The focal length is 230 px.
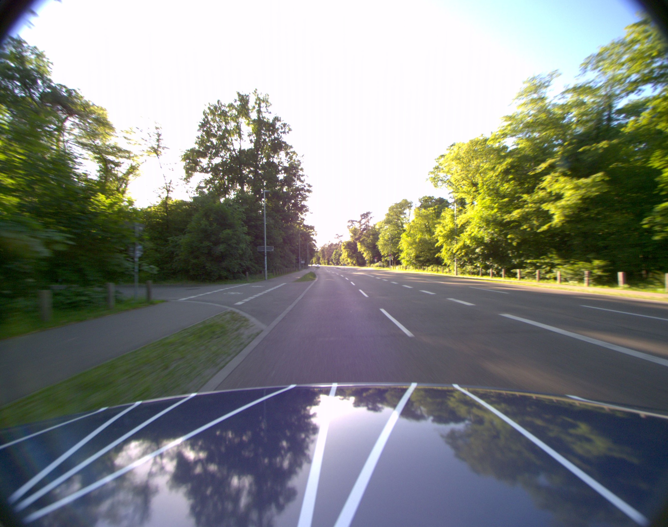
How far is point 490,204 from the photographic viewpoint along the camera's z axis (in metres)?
19.5

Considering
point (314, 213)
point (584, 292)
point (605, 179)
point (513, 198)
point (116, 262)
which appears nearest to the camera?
point (116, 262)

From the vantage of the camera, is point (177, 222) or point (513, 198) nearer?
point (513, 198)

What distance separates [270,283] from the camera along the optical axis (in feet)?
65.1

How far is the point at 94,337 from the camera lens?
5323 mm

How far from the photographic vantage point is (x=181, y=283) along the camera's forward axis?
1811 cm

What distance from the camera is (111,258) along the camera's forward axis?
317 inches

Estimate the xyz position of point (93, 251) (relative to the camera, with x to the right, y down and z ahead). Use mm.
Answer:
(-8278, -491, 8015)

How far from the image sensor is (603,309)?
695 cm

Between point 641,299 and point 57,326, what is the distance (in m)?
17.8

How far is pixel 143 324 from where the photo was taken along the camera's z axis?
6.46 metres

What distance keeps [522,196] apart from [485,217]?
12.3 ft

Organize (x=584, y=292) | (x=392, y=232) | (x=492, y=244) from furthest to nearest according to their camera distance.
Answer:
(x=392, y=232)
(x=492, y=244)
(x=584, y=292)

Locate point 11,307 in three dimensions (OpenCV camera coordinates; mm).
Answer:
(-8646, 1094, 6268)

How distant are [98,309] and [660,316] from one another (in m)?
15.9

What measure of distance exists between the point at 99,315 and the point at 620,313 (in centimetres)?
1480

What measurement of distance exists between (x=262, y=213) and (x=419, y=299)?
2225 centimetres

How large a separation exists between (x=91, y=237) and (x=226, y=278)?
12448 millimetres

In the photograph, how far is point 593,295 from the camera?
9141 mm

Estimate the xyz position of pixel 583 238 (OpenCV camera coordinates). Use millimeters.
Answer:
(15578, -1767, 14750)

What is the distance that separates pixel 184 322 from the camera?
6762 millimetres

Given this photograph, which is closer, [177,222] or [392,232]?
[177,222]

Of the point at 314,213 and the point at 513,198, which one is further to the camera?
the point at 314,213
